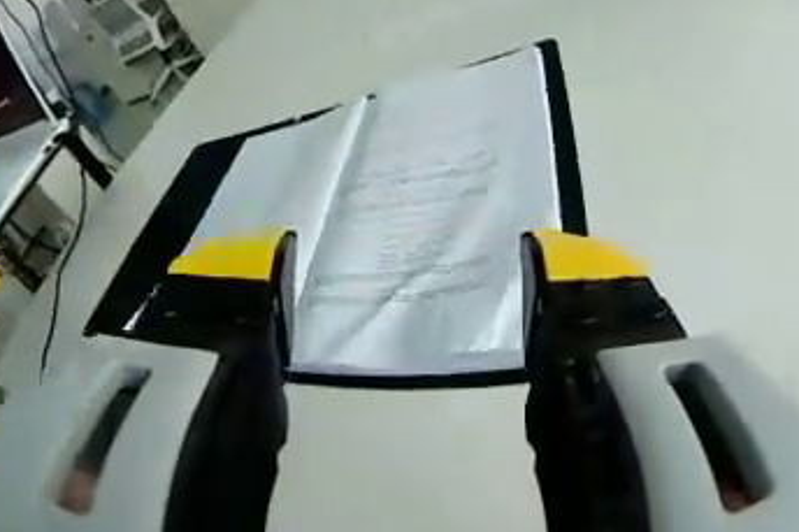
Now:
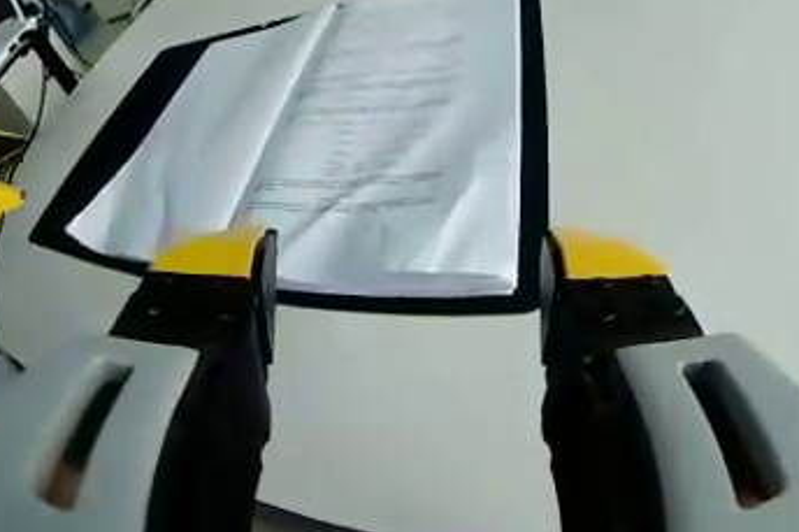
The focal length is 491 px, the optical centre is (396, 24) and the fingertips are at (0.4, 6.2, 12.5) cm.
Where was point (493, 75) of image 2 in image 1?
[528, 157]
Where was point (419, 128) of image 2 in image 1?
[465, 217]
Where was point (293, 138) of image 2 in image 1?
[345, 234]
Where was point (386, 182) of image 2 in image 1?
[441, 271]
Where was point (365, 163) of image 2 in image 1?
[418, 254]
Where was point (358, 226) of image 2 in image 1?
[419, 314]
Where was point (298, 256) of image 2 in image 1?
[365, 346]
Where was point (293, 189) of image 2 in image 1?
[351, 283]
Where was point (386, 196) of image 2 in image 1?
[442, 284]
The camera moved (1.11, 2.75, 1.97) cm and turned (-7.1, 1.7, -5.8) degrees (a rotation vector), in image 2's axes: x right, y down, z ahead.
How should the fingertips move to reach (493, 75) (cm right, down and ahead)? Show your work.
Same point in image 1: (528, 157)
Lens distortion: too large to triangulate
Depth: about 32.3 cm
Right of the camera = (x - centre x) * depth / focal length = (493 - 396) * 32.3 / 491 = 6.4 cm
Down from the camera = (y - centre y) * depth / focal length = (75 - 24) * 32.3 / 491 = 3.4 cm
Offset = (right, down, depth) - fingertips = (6.4, 3.4, 32.3) - (0.4, 6.2, 12.5) = (6.0, -2.8, 19.8) cm
Between the fingers? no
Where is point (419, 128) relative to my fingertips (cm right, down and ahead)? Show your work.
Same point in image 1: (465, 217)
Lens distortion: too large to triangulate
Depth: about 30.5 cm
Right of the camera = (x - centre x) * depth / focal length = (419 - 396) * 30.5 / 491 = 1.4 cm
Down from the camera = (y - centre y) * depth / focal length = (128 - 24) * 30.5 / 491 = 6.5 cm
Offset = (right, down, depth) - fingertips = (1.4, 6.5, 30.5) - (0.4, 6.2, 12.5) = (1.0, 0.3, 18.0) cm
Between the fingers? no
